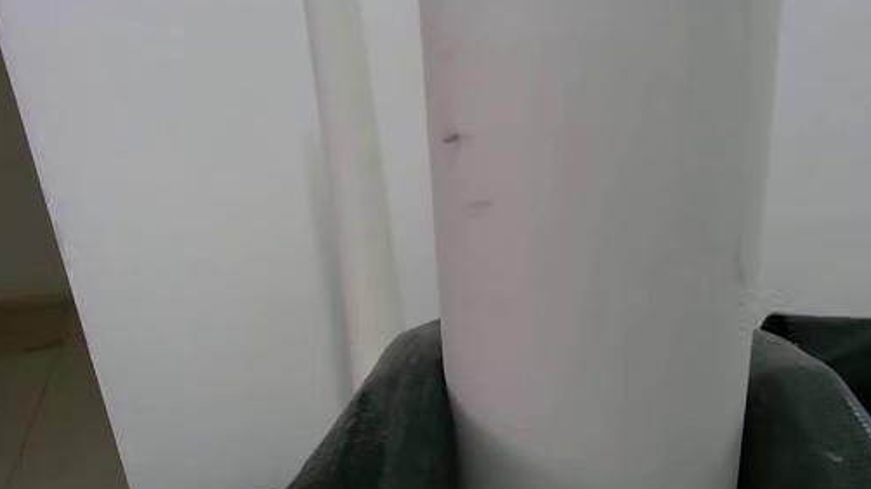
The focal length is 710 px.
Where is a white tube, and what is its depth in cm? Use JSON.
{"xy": [599, 32], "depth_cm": 5.7}
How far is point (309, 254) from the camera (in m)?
0.489
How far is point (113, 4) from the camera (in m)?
0.412
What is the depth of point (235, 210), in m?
0.465
